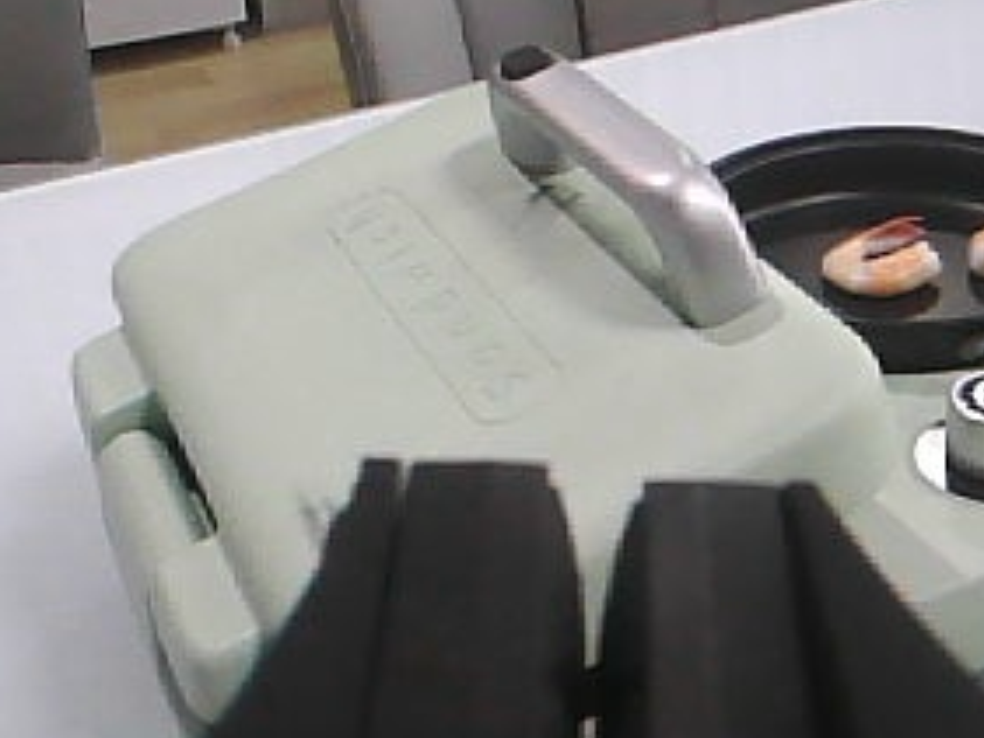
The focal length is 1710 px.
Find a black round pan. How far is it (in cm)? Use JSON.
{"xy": [821, 187], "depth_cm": 68.1}
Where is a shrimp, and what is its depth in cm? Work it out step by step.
Location: (880, 264)
Edge pixels: (827, 282), (929, 244)
Span in the image = sqrt((929 - 827)**2 + (282 - 244)**2) = 109 px
True span ~ 3.9 cm
Distance from the camera = focal length * true span / span in the image = 1710 * 3.9 / 109 = 61.2 cm
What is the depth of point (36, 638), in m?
0.555
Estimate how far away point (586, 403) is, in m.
0.440
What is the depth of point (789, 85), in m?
0.960
